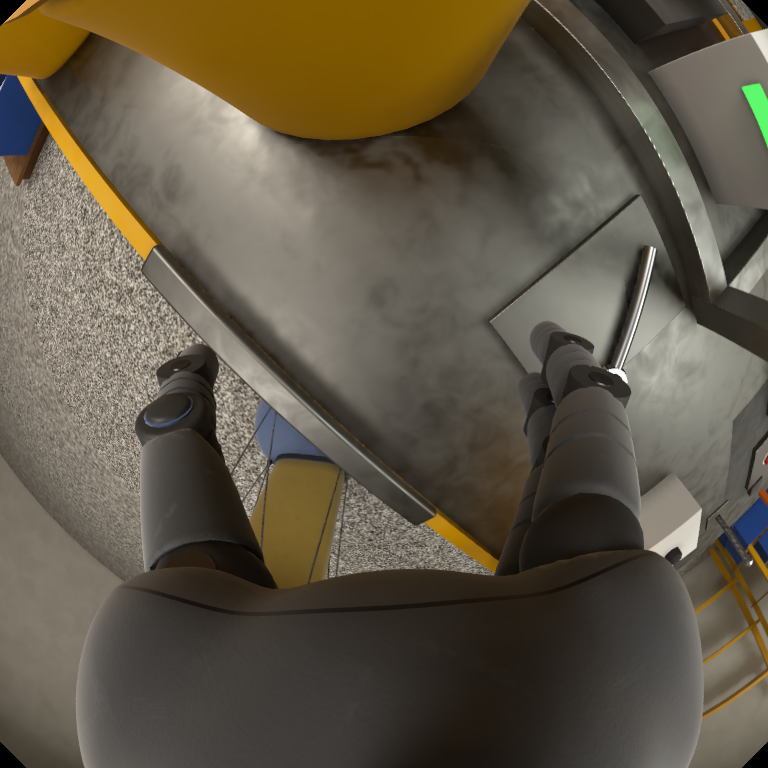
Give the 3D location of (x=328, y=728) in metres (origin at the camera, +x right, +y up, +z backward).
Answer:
(-0.004, -0.027, -0.014)

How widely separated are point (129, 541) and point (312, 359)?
12.549ft

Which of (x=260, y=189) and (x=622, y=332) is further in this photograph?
(x=622, y=332)

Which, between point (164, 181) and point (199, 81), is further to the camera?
point (164, 181)

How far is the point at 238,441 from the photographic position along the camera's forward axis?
62.43 inches

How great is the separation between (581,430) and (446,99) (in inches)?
12.89

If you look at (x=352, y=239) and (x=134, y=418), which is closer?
(x=352, y=239)

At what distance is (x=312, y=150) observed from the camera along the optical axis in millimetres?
295

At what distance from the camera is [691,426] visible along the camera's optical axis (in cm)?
44.3

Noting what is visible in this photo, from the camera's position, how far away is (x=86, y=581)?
265.8 cm

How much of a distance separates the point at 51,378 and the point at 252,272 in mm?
2693

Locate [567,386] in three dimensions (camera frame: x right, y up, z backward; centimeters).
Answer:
(5.9, -0.1, -9.0)

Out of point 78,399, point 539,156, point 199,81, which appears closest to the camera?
point 199,81

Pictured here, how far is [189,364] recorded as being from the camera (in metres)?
0.119

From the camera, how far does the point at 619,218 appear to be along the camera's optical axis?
293mm

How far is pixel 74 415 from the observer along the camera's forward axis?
1630 mm

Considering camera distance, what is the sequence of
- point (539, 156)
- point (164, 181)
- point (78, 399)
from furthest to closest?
1. point (78, 399)
2. point (164, 181)
3. point (539, 156)

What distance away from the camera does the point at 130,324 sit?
1.296 m

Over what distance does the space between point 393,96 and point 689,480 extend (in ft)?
3.203

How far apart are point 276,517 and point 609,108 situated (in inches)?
52.59

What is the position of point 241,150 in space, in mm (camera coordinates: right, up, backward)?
(-178, 292, -291)

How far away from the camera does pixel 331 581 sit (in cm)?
3.5

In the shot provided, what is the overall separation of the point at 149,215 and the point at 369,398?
0.431m
